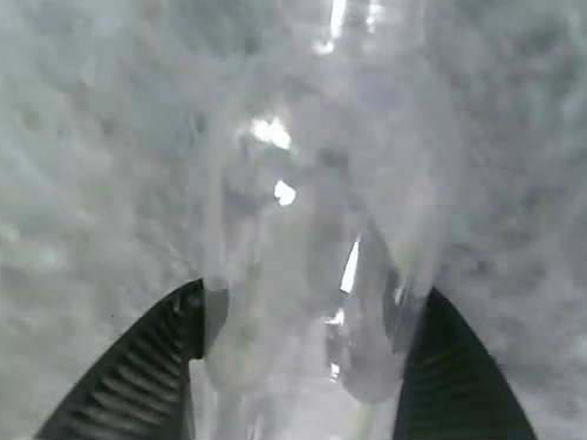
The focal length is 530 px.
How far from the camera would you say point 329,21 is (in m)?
0.092

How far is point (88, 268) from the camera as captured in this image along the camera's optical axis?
140 mm

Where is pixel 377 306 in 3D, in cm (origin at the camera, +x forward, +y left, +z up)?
(11.9, -1.9, -1.9)

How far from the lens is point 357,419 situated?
0.134m

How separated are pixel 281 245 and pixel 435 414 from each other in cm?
4.7

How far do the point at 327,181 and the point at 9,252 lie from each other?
0.295ft

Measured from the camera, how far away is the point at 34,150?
0.125m

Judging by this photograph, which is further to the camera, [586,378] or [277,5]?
[586,378]

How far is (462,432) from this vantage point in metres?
0.083

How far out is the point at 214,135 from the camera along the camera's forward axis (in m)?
0.109

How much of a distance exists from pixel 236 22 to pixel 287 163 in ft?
0.094

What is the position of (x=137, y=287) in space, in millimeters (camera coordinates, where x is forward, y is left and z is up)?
(140, 41, -18)

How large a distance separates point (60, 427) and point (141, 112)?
6.3cm

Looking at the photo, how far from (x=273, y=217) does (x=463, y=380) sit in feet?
0.162

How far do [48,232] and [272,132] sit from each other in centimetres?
6.9

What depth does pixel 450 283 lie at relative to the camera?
117 mm

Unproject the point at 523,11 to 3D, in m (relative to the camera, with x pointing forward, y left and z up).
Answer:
(0.089, -0.040, 0.036)

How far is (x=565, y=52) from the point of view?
91 mm

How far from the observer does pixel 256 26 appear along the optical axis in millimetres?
100
